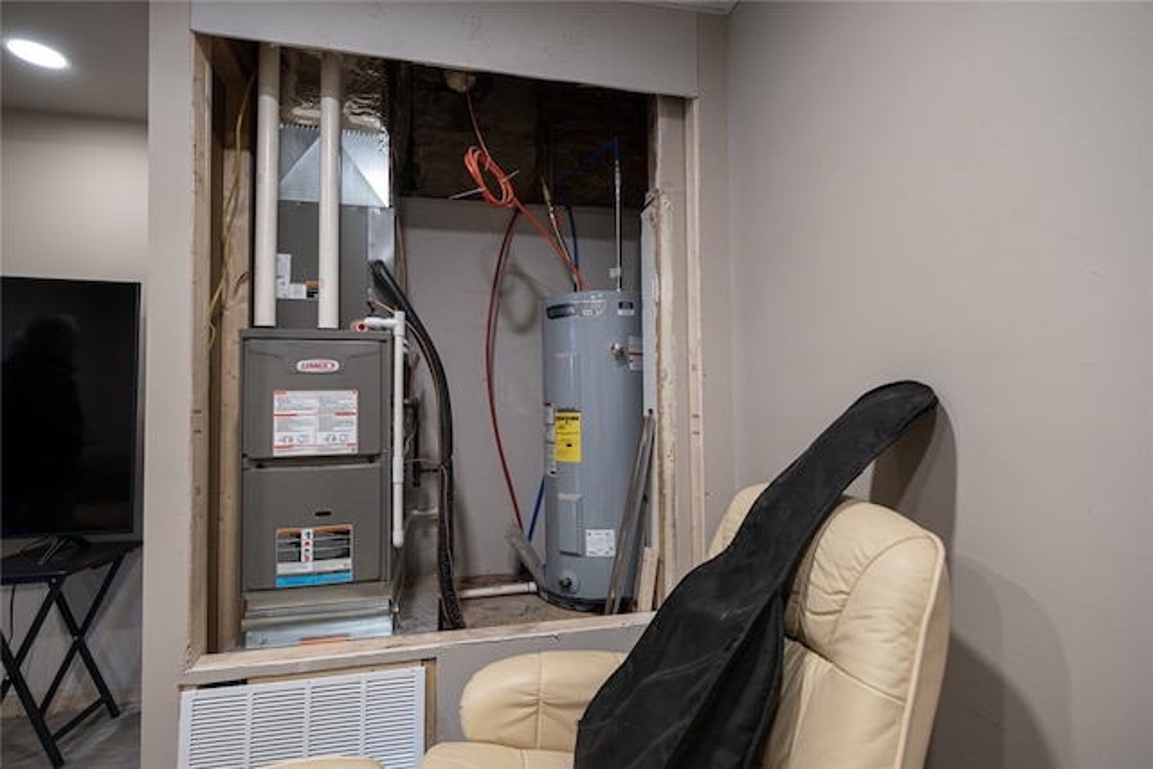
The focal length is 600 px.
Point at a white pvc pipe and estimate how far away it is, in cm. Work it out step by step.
Pixel: (267, 188)
Edges: (263, 325), (271, 44)
Apparent size = sqrt((271 - 263)**2 + (325 - 44)**2) = 281 px
Physical size ~ 86.1 cm
Depth = focal length * physical size / apparent size = 600 * 86.1 / 281 = 183.8 cm
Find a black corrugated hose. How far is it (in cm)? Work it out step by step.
Pixel: (445, 447)
Edges: (377, 260), (460, 627)
Apparent size = sqrt((460 - 377)**2 + (627 - 260)**2) = 376 px
Physical size ~ 132.1 cm
Depth = focal length * physical size / apparent size = 600 * 132.1 / 376 = 210.8 cm
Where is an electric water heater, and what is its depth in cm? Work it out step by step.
Pixel: (588, 438)
Edges: (577, 607), (595, 294)
Apparent size = sqrt((595 - 577)**2 + (607 - 294)**2) = 314 px
Physical size ~ 116.9 cm
Depth = focal length * physical size / apparent size = 600 * 116.9 / 314 = 223.4 cm
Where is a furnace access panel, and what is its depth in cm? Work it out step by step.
Pixel: (314, 460)
Edges: (317, 334), (317, 597)
Apparent size = 597 - 334 = 263 px
Physical size ~ 78.4 cm
Depth = focal length * physical size / apparent size = 600 * 78.4 / 263 = 178.9 cm
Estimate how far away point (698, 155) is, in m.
1.992
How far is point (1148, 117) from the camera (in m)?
0.998
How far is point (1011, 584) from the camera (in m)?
1.144
